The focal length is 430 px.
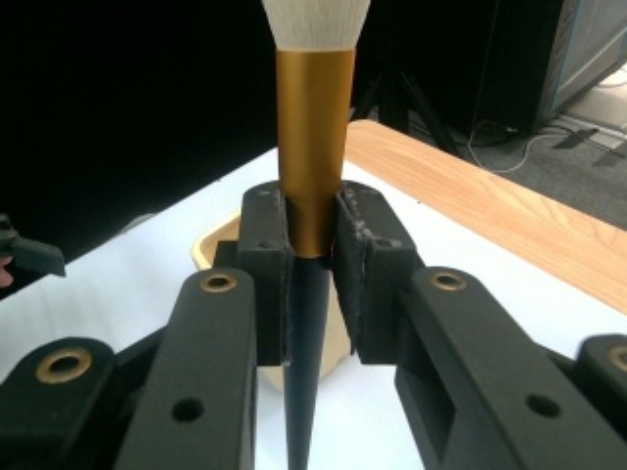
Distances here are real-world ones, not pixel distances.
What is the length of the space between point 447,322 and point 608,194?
1542mm

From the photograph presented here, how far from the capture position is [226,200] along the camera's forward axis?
48.0cm

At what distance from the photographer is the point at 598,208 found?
130.2 cm

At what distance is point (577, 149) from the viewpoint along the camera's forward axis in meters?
1.51

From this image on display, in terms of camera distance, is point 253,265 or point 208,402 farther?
point 253,265

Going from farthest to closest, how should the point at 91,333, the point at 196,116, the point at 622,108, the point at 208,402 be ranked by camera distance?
the point at 622,108, the point at 196,116, the point at 91,333, the point at 208,402

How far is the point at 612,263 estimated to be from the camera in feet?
1.22

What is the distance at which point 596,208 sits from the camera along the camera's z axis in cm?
130.2

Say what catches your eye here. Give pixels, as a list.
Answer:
- brush (314,147)

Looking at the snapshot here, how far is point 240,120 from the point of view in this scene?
137.3 cm

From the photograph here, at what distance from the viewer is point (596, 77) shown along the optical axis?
1584 millimetres

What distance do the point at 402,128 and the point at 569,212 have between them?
1.29m

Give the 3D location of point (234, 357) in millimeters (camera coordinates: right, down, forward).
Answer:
(-11, 16, 56)

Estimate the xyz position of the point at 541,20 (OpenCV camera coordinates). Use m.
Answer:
(0.648, -0.613, 1.251)

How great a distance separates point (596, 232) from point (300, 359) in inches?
15.02

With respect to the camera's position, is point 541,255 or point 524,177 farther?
point 524,177

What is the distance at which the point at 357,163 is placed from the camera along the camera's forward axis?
0.52 m

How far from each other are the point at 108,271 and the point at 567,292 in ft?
1.36
